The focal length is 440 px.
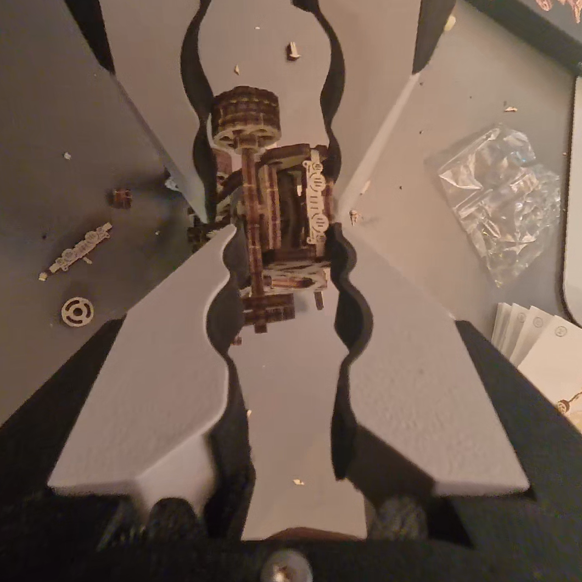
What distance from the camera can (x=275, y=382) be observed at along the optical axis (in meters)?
0.232

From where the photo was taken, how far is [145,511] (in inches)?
2.57

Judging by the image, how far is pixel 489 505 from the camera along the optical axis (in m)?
0.062

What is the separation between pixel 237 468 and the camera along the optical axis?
219mm

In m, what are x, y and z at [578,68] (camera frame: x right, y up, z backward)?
(0.228, 0.177, -0.344)

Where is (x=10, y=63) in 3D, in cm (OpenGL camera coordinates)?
(-12.7, 10.3, -19.5)

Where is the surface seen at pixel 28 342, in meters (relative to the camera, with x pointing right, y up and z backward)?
(-0.112, -0.022, -0.190)

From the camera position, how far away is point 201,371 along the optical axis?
81mm

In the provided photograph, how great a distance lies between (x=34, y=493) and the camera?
0.063 metres

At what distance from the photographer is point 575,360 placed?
0.267 meters

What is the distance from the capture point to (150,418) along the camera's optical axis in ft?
0.239

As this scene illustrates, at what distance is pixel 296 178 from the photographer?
0.458ft
